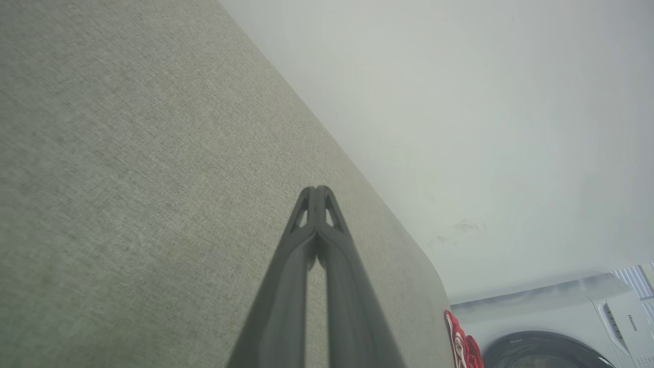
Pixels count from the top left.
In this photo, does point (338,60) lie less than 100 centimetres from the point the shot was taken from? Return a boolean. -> true
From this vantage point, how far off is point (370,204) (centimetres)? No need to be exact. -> 43
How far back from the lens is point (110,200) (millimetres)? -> 139
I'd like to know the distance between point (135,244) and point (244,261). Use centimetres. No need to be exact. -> 8
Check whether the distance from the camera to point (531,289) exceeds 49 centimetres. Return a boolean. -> true
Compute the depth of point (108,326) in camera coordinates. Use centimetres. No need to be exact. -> 12
